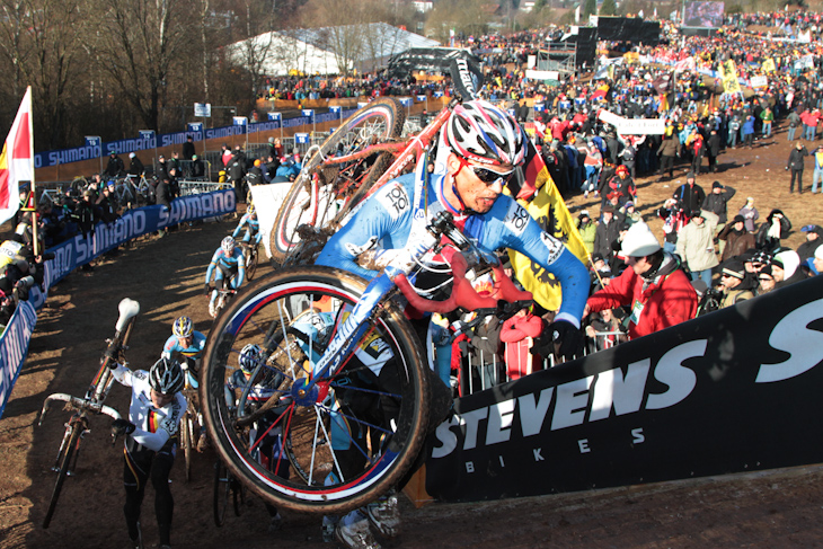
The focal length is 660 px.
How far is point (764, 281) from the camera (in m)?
7.570
